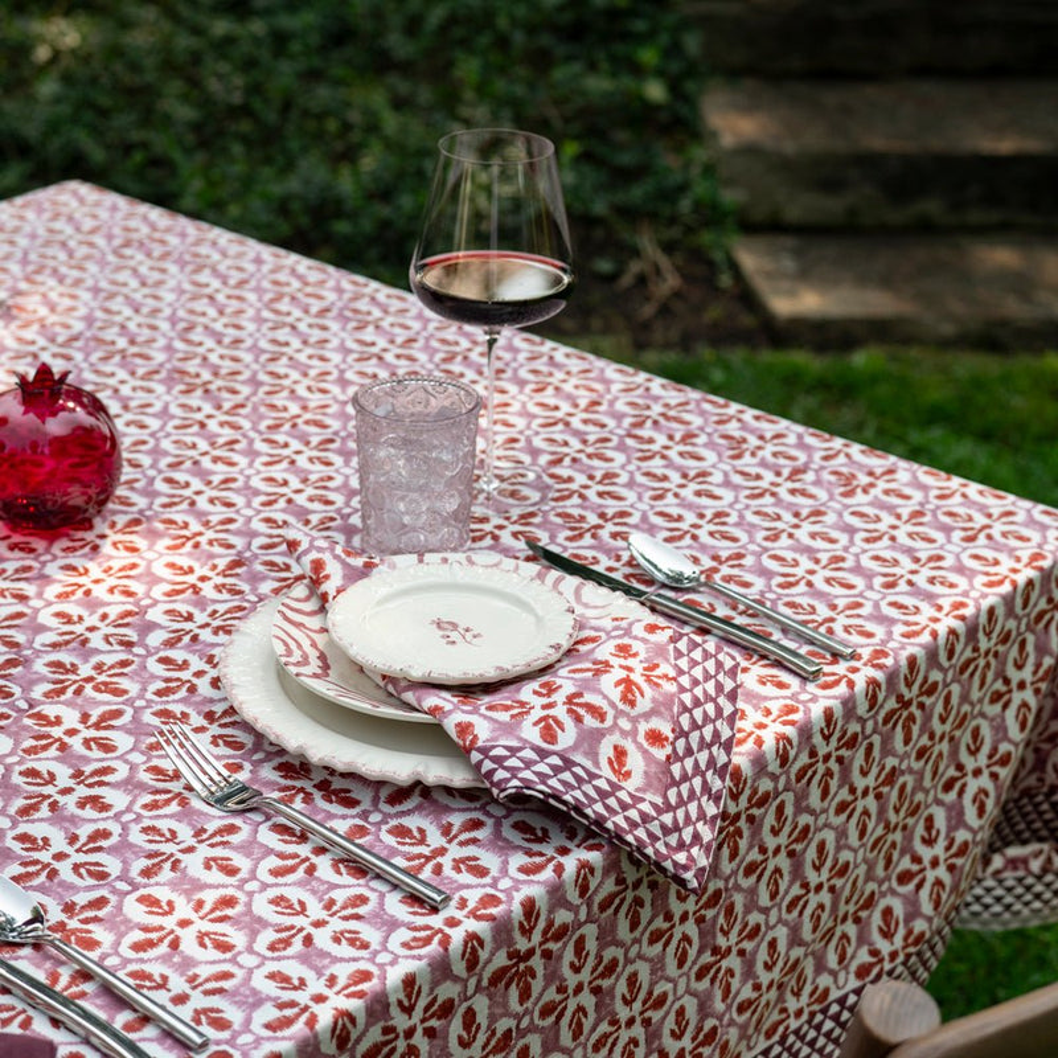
* **the fork at pixel (253, 798) long side:** 0.19 m
* **the wine glass at pixel (496, 258) estimated length:** 0.26 m
* **the wine glass at pixel (496, 258) grasp width:** 0.11 m
